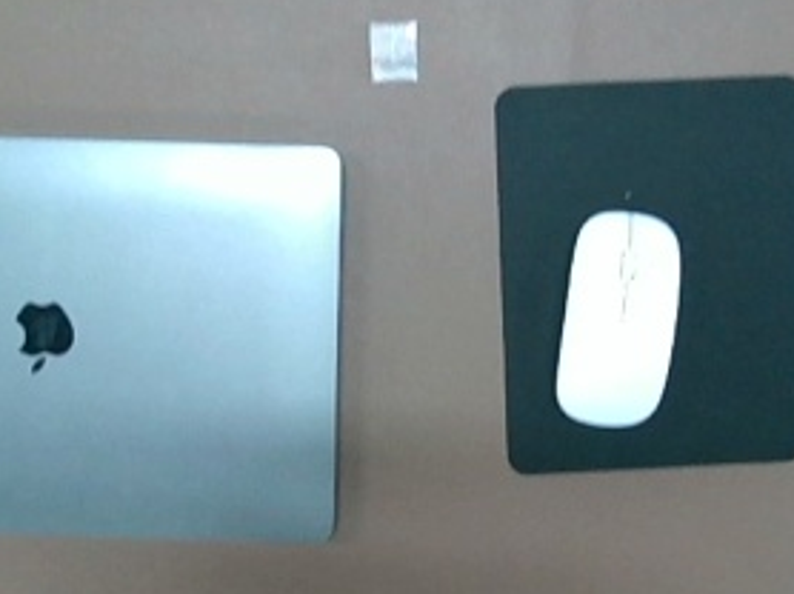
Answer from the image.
**Question:** Give your best guess for how wide the mouse is.
a: 34 millimeters
b: 59 millimeters
c: 101 millimeters
**Answer:** b

**Question:** please estimate depth for the mouse
a: 589 millimeters
b: 130 millimeters
c: 61 millimeters
d: 276 millimeters
**Answer:** a

